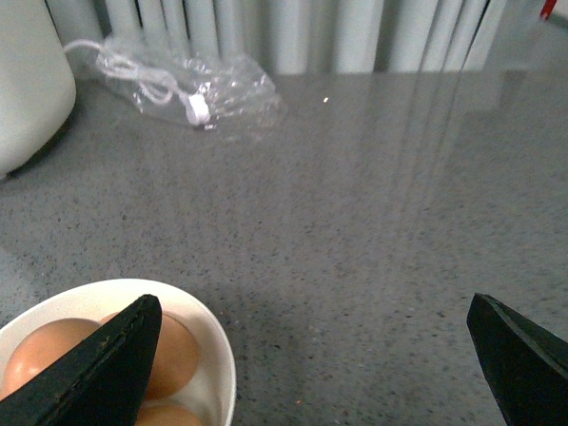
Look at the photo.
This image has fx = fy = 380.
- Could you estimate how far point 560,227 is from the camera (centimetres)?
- 29.8 cm
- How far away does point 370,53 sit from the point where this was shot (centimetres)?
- 53.5 cm
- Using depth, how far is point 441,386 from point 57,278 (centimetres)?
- 24.7 cm
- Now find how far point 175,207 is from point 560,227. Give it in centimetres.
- 30.7 cm
